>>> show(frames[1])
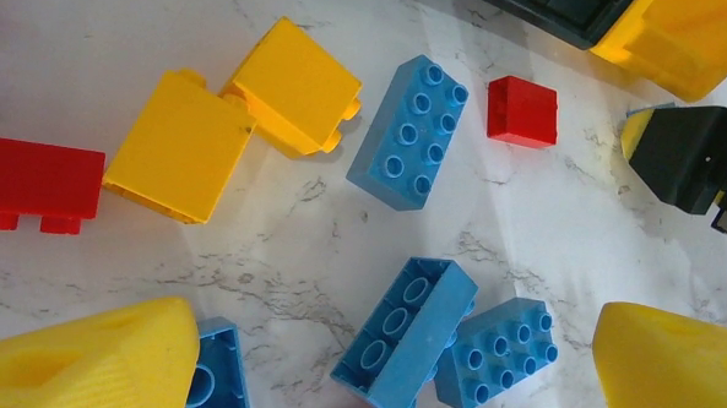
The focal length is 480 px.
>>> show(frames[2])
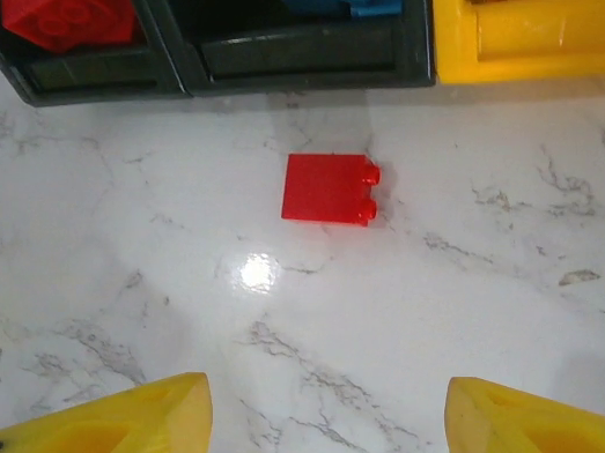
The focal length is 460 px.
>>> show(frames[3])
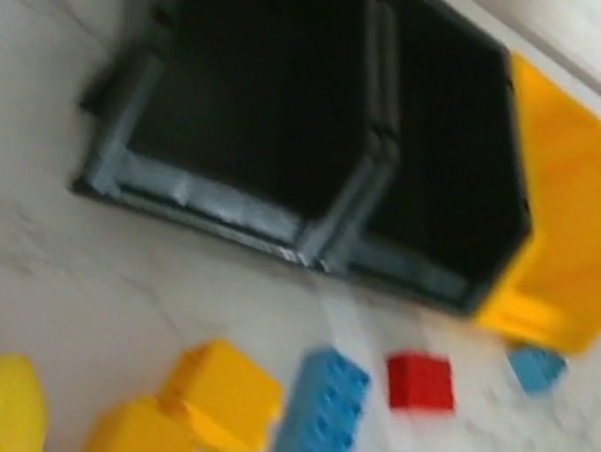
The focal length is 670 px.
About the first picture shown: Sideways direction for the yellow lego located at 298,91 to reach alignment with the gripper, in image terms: right.
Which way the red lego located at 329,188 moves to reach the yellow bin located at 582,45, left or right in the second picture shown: right.
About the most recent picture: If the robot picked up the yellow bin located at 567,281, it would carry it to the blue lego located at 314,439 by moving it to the left in the frame.
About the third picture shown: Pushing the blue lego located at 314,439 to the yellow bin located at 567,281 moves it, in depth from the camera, farther
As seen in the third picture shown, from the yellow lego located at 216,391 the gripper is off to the right.
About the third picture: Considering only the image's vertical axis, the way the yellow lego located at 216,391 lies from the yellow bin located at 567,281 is down.
